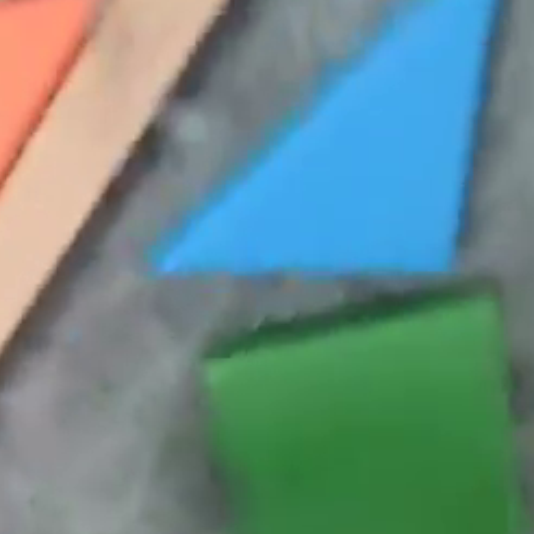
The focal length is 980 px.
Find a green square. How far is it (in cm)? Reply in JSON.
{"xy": [365, 441], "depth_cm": 12.1}
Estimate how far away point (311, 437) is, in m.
0.12
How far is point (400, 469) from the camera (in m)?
0.12
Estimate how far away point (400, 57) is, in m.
0.10
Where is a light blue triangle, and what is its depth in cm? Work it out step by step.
Pixel: (357, 159)
Opposite edges: (320, 94), (459, 231)
Size in pixels = sqrt((459 - 320)**2 + (231 - 94)**2) = 195 px
Real size ~ 2.1 cm
Depth = focal length * real size / size in pixels = 980 * 2.1 / 195 = 10.6 cm
